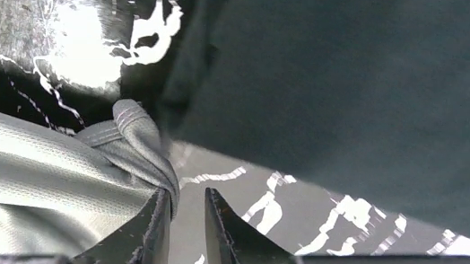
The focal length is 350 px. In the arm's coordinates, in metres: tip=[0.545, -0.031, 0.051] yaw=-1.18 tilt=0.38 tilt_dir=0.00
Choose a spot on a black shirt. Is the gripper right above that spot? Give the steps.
Black shirt: at (331, 47)
Spot straight below the gripper: (177, 154)
Offset right in the picture ≈ 0.050 m
Offset up in the picture ≈ 0.061 m
Picture right, in the arm's axes = (cos(yaw), sin(yaw)) = (cos(-1.18), sin(-1.18)) = (0.381, -0.925)
Picture up, in the arm's axes = (-sin(yaw), cos(yaw)) = (0.925, 0.381)
Move = offset right · picture right + offset up · picture up = 0.050 · (0.381, -0.925) + 0.061 · (0.925, 0.381) = (0.075, -0.023) m
Goal = tip + move = (0.545, -0.031) + (0.075, -0.023) = (0.620, -0.054) m
Length of the move = √(0.075² + (-0.023)²) = 0.078 m
Lined up (within 0.02 m)? 0.078 ≥ 0.02, so no
